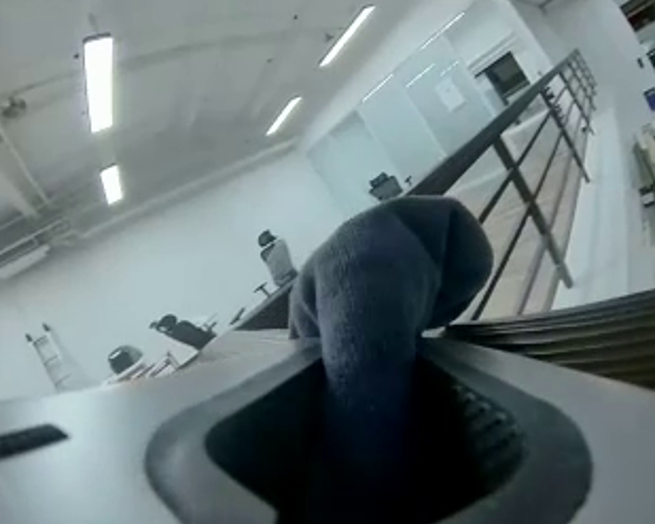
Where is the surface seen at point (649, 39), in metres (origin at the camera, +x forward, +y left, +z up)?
(3.480, -6.549, 4.117)

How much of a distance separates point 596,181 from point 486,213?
185.5cm

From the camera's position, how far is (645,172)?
191.50 inches

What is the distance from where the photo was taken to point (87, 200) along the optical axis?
489.1 cm

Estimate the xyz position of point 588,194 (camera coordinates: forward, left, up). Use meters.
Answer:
(1.919, -1.965, 0.420)

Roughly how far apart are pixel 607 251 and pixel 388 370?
193.0 cm

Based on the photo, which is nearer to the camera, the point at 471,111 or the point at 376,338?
the point at 376,338

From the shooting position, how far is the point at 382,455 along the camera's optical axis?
0.11m

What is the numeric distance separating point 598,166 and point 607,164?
0.286 feet

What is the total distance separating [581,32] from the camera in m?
4.22

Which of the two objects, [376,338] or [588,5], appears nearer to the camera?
[376,338]

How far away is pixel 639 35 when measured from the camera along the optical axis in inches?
140.78

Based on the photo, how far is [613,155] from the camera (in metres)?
2.05

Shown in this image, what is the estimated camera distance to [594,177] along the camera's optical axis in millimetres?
2027

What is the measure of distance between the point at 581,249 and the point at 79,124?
5383 millimetres

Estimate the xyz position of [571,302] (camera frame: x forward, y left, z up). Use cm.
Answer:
(130.9, -114.9, -24.9)

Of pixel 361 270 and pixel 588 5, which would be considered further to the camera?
pixel 588 5

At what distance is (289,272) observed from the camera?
4404 millimetres

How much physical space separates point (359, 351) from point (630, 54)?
8.19 meters

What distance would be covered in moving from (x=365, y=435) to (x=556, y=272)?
5.392 feet

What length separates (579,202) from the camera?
1.92 metres
